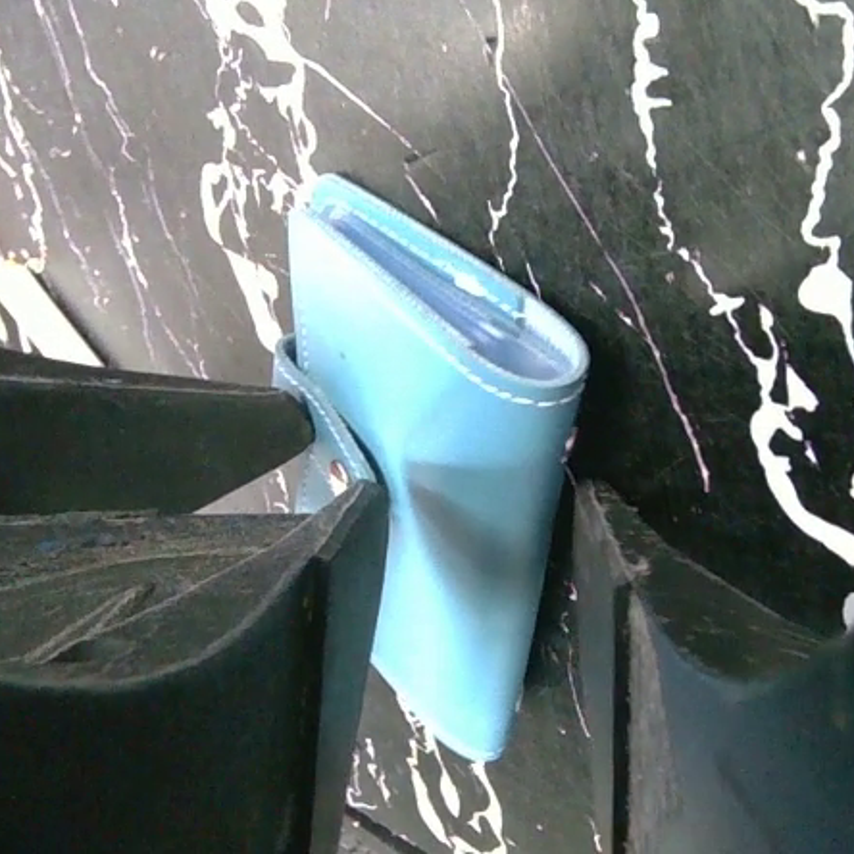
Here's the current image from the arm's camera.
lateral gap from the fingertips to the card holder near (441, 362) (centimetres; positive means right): -0.4
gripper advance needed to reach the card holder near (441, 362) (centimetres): 0.8
